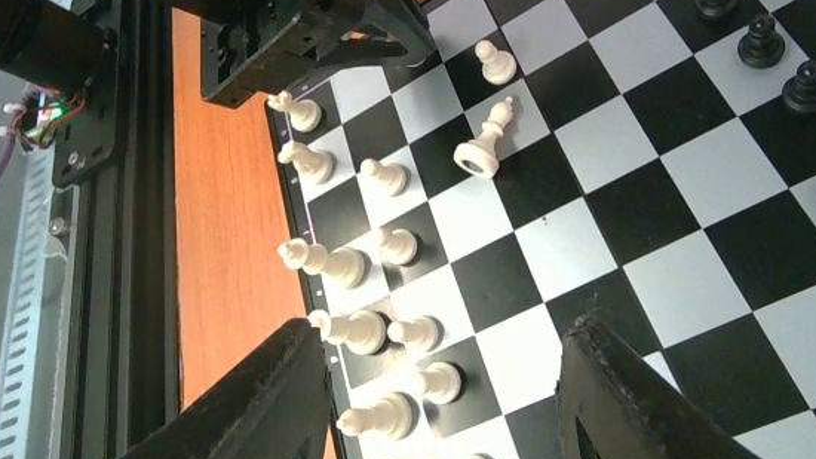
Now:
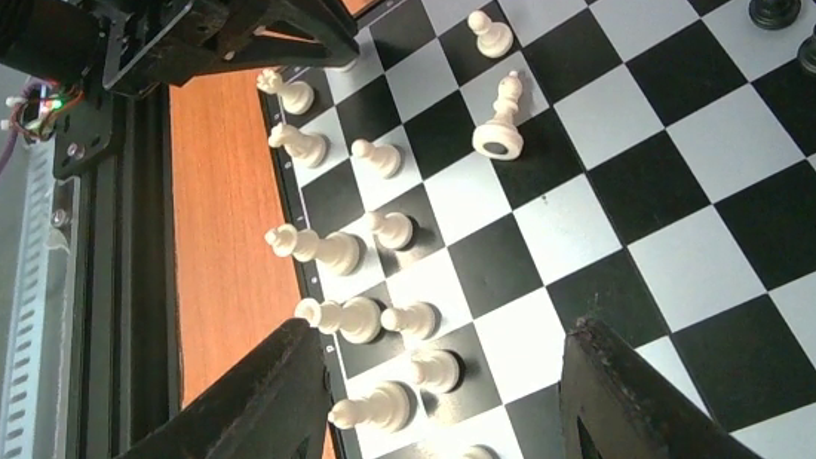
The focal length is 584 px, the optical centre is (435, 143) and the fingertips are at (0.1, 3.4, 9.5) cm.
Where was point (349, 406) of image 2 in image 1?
[356, 414]
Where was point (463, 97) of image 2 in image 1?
[468, 121]
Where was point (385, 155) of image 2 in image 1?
[391, 174]
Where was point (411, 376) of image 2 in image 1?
[415, 386]
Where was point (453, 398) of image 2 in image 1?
[454, 409]
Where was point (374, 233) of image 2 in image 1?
[380, 249]
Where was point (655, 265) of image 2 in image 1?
[648, 284]
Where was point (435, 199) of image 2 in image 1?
[439, 218]
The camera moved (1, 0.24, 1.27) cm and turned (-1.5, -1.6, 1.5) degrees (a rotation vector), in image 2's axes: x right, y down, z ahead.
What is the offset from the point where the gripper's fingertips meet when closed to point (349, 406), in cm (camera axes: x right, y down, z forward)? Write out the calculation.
Match in image 1: (356, 414)
Lens distortion: small
Without the rotation = (356, 414) rotated by (1.5, 1.6, -1.5) degrees = (380, 397)
Shift in x = 380 − 349 = 31 px
Pixels from centre = 380 − 435 = -55 px
Depth = (focal length × move right − pixels from centre × move ahead) ÷ shift = (584 × 1 − (-55) × 1.27) ÷ 31 = (584 − (-69.85)) ÷ 31 = 653.85 ÷ 31 = 21.1 cm
Right of the camera = (x − centre x) × depth ÷ focal length = (349 − 435) × 21.1 ÷ 584 = -3.1 cm
Down from the camera = (y − centre y) × depth ÷ focal length = (406 − 143) × 21.1 ÷ 584 = 9.5 cm
From the fingertips = (right, down, depth) − fingertips = (-3.1, 9.5, 21.1) − (0.1, 3.4, 9.5) = (-3.2, 6.1, 11.6) cm
Would the fingertips close on that exact spot? no
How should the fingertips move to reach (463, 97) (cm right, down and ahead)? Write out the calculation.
Match in image 1: (468, 121)
Lens distortion: small
Without the rotation = (468, 121) rotated by (1.5, 1.6, -1.5) degrees = (484, 105)
Shift in x = 484 − 463 = 21 px
Pixels from centre = 484 − 435 = 49 px
Depth = (focal length × move right − pixels from centre × move ahead) ÷ shift = (584 × 1 − 49 × 1.27) ÷ 21 = (584 − 62.23) ÷ 21 = 521.77 ÷ 21 = 24.8 cm
Right of the camera = (x − centre x) × depth ÷ focal length = (463 − 435) × 24.8 ÷ 584 = 1.2 cm
Down from the camera = (y − centre y) × depth ÷ focal length = (97 − 143) × 24.8 ÷ 584 = -2.0 cm
From the fingertips = (right, down, depth) − fingertips = (1.2, -2.0, 24.8) − (0.1, 3.4, 9.5) = (1.1, -5.4, 15.3) cm
Would the fingertips close on that exact spot? no
